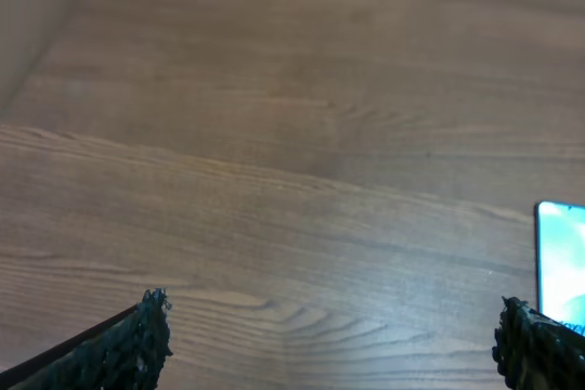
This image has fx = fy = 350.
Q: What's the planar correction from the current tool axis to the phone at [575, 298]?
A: right by 10.4 in, down by 7.9 in
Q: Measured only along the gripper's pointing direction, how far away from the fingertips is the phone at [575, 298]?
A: 8.9 in
